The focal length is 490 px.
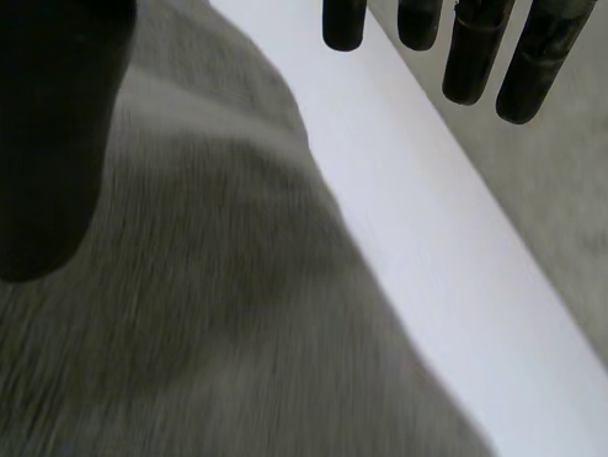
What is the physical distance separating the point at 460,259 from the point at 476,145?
230 millimetres

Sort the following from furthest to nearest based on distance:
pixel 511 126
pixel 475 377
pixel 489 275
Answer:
pixel 511 126
pixel 489 275
pixel 475 377

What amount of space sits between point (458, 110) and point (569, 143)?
144 millimetres

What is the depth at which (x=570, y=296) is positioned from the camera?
0.571 metres

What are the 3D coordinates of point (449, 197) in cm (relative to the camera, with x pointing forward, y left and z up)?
(51.1, -15.5, 3.3)

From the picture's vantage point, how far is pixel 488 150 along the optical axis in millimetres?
615

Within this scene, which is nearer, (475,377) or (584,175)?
(475,377)

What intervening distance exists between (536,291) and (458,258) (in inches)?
5.90

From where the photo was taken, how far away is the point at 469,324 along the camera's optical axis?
40.8 cm

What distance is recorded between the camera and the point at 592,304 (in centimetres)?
55.7

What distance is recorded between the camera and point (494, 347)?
415 mm

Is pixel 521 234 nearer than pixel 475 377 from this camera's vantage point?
No

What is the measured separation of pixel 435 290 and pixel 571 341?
24.6 cm

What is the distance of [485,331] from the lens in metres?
0.419

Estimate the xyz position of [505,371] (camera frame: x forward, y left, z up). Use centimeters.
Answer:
(40.7, -17.2, -12.2)

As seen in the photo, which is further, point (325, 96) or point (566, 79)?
point (566, 79)

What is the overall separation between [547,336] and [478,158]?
24.3cm

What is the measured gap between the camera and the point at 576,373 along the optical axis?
0.496 m

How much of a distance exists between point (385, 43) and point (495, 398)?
475 mm

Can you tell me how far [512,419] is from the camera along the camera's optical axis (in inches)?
14.83

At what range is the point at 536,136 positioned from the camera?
1.893ft

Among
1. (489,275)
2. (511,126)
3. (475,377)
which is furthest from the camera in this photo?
(511,126)

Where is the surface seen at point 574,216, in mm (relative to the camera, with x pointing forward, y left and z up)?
(561, -321, 15)
